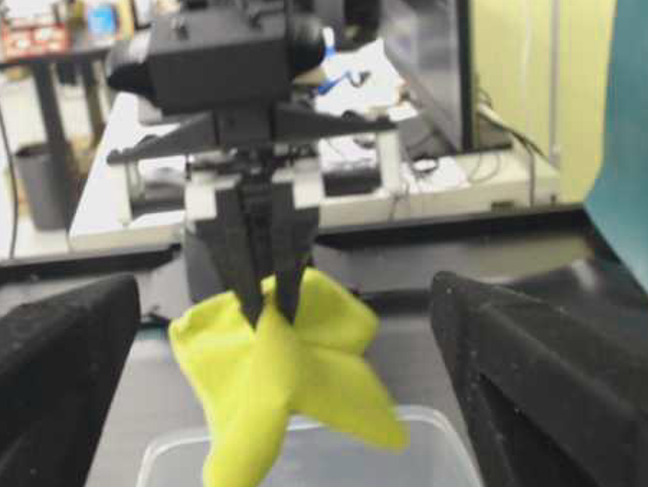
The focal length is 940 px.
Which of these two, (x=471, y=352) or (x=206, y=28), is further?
(x=206, y=28)

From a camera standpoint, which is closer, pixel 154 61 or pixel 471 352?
pixel 471 352

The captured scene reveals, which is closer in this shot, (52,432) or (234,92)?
(52,432)

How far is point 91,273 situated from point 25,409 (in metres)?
0.903

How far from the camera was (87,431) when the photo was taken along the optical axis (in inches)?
5.45

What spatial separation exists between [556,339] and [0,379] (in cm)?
6.6

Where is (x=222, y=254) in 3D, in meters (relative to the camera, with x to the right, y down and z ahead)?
(-0.048, 0.005, 0.439)

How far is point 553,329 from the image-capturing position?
0.120 meters

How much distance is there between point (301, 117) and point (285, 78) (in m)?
0.028

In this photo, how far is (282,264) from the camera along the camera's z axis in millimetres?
438

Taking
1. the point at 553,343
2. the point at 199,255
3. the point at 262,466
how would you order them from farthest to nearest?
the point at 199,255, the point at 262,466, the point at 553,343

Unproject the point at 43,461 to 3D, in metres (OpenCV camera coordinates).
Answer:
(-0.038, 0.030, 0.125)

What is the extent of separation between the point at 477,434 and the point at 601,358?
0.040 metres

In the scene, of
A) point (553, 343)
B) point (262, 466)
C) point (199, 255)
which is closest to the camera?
point (553, 343)

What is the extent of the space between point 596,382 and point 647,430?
1.1cm

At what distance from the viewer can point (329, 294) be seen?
45.3cm

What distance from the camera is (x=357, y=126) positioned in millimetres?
455

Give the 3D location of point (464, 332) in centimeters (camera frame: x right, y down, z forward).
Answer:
(2.2, 1.4, 15.1)

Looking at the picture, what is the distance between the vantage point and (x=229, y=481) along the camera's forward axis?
1.183ft

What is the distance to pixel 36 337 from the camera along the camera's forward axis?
0.382ft

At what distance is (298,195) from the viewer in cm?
44.2

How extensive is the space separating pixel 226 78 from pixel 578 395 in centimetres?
32.9

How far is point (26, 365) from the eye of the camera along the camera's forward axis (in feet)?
0.377
